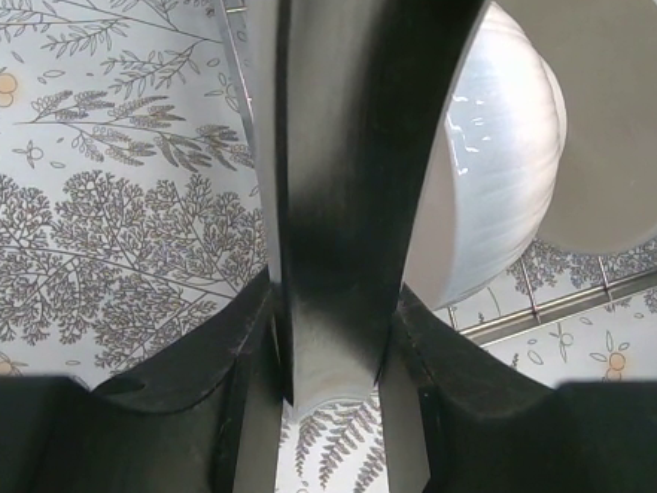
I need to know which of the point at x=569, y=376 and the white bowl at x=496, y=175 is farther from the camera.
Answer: the point at x=569, y=376
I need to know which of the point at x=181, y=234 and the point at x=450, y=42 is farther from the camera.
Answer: the point at x=181, y=234
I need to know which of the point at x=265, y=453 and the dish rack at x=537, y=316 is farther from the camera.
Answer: the dish rack at x=537, y=316
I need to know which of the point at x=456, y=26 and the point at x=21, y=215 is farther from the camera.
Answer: the point at x=21, y=215
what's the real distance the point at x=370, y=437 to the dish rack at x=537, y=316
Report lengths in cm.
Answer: 10.7 centimetres
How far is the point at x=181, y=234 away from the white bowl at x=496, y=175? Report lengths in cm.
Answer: 16.9 centimetres
